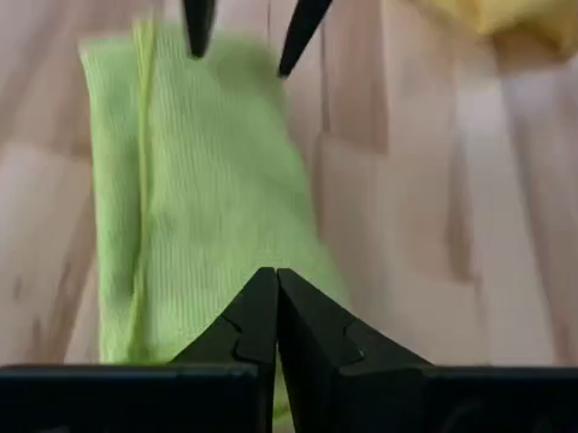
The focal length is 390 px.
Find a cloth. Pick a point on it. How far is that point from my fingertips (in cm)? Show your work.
Where the fingertips would meet: at (282, 288), depth: about 11.0 cm
Cloth: at (204, 206), depth: about 15.6 cm
Ahead = object depth - fingertip depth = 15.6 - 11.0 = 4.6 cm
Right of the fingertips: about -2.7 cm
Down from the fingertips: about -2.5 cm
Straight-line distance = sqrt(ahead^2 + right^2 + down^2) = sqrt(4.6^2 + (-2.7)^2 + (-2.5)^2) = 5.9 cm
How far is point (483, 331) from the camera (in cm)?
18.2
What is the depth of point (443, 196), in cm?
20.6
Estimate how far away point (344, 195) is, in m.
0.190
